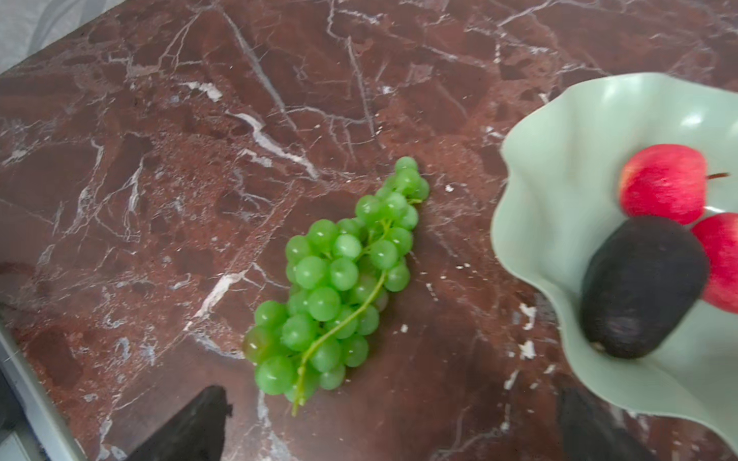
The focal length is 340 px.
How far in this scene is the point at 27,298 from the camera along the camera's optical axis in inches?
11.12

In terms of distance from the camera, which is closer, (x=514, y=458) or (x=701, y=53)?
(x=514, y=458)

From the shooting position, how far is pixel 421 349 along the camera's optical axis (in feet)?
0.776

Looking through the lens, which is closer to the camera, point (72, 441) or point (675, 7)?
point (72, 441)

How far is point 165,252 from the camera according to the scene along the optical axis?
0.941 ft

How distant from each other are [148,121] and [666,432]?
47.5 centimetres

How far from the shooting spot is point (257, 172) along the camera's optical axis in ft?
1.021

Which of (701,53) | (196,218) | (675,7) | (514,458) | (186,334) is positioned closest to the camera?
(514,458)

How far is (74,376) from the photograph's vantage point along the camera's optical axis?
9.99 inches

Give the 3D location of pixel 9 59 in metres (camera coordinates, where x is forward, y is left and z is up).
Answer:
(0.448, 0.454, 0.205)

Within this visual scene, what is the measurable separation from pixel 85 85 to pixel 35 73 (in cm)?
7.2

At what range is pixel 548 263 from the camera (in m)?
0.238

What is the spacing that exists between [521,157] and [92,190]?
1.189 feet

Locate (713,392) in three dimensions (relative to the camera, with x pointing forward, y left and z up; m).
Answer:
(0.182, -0.187, -0.082)

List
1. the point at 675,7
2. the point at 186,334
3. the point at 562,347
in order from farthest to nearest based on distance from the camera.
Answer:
the point at 675,7
the point at 186,334
the point at 562,347

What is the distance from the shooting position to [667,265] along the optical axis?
0.614 feet

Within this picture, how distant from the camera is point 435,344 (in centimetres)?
23.7

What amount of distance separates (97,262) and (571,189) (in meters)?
0.380

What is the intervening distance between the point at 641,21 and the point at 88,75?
0.613 m

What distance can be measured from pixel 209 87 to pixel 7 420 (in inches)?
11.40

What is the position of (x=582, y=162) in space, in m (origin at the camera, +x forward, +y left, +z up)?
(0.257, -0.167, 0.050)

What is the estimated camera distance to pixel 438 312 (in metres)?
0.245

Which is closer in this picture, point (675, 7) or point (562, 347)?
point (562, 347)
